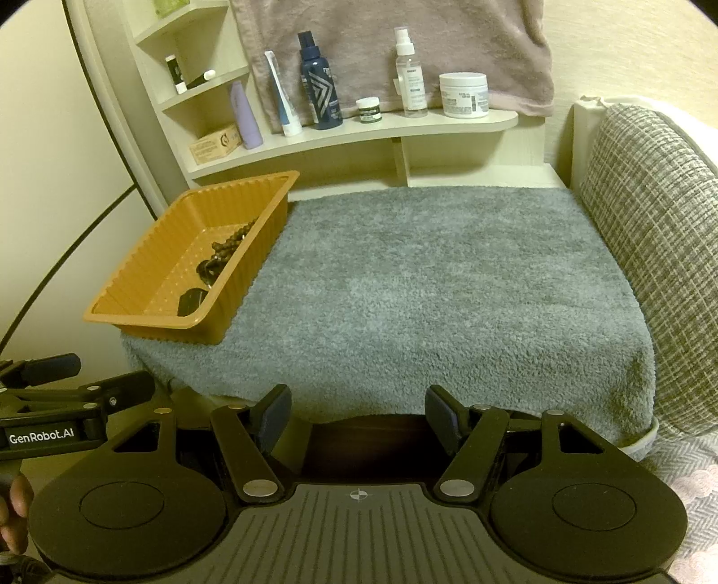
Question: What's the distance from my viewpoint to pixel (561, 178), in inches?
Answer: 18.6 inches.

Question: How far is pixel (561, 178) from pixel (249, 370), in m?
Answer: Roughly 0.567 meters.

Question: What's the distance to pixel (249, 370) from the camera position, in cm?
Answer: Estimated at 29.8 centimeters.

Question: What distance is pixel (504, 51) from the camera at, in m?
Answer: Roughly 0.318 meters.

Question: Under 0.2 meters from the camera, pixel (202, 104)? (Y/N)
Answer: N.

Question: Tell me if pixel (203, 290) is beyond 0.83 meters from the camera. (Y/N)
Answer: N.

